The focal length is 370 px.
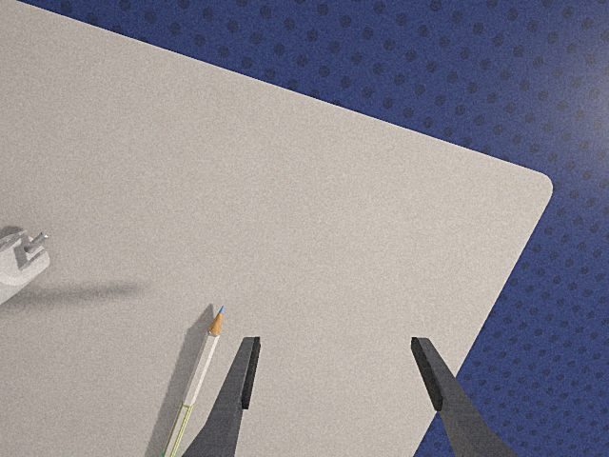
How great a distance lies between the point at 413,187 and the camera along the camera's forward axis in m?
0.21

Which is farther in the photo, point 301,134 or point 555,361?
point 555,361

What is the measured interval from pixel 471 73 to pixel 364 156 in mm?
67

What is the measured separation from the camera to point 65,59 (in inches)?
7.09

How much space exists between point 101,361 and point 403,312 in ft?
0.64

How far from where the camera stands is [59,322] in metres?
0.23

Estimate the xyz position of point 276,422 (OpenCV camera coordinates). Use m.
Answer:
(-0.020, 0.135, 0.259)

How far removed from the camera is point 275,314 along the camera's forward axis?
0.23 meters

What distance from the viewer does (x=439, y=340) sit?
0.794ft

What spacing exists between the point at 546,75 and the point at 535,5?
0.03 m

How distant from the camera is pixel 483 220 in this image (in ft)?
0.71

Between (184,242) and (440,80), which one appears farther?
(184,242)

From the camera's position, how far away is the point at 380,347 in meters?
0.24

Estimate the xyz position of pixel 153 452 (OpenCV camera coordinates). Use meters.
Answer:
(-0.107, 0.159, 0.264)

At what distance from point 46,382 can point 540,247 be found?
12.68 inches

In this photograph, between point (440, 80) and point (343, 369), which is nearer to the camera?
point (440, 80)

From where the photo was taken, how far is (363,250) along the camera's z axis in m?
0.22
